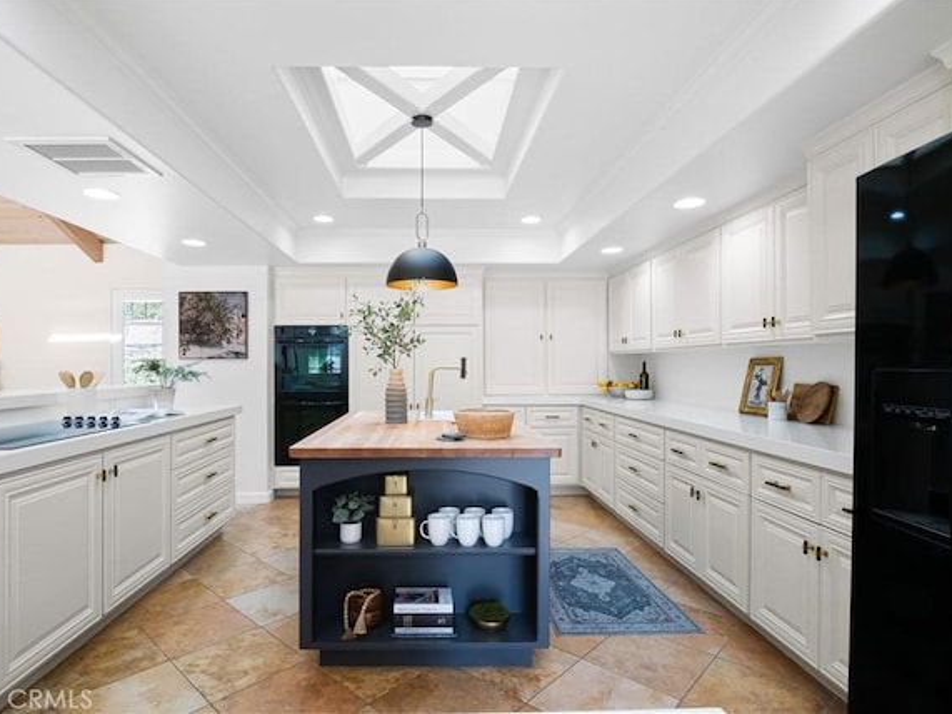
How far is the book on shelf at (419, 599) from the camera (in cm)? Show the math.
Edge pixels: (392, 601), (453, 601)
Physical span ≈ 25.9 cm
Apparent span = 453 - 392 = 61 px
Focal length ≈ 490 px
Distance = focal length × physical span / apparent span = 490 × 25.9 / 61 = 208.0 cm
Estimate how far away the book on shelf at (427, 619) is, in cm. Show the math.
Edge pixels: (393, 620), (455, 620)
Physical span ≈ 26.0 cm
Apparent span = 455 - 393 = 62 px
Distance = focal length × physical span / apparent span = 490 × 26.0 / 62 = 205.5 cm
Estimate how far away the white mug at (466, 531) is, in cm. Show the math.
Edge pixels: (468, 512), (468, 547)
Physical span ≈ 14.8 cm
Apparent span = 547 - 512 = 35 px
Distance = focal length × physical span / apparent span = 490 × 14.8 / 35 = 207.2 cm
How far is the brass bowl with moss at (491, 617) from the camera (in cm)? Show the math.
Edge pixels: (467, 615), (510, 615)
Physical span ≈ 18.5 cm
Apparent span = 510 - 467 = 43 px
Distance = focal length × physical span / apparent span = 490 × 18.5 / 43 = 210.8 cm
